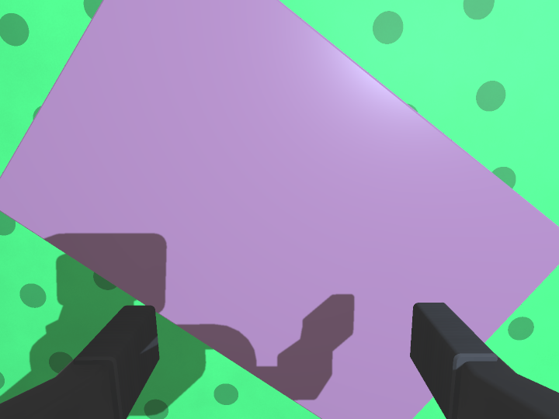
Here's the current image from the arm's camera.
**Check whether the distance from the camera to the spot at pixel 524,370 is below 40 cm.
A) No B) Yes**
B

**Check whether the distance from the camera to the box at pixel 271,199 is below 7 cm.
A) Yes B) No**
B

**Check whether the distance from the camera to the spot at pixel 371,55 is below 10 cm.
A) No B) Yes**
A

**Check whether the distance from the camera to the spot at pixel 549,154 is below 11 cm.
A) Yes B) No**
B

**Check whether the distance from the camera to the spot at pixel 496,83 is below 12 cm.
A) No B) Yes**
A

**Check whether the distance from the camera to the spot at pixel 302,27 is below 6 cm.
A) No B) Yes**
A

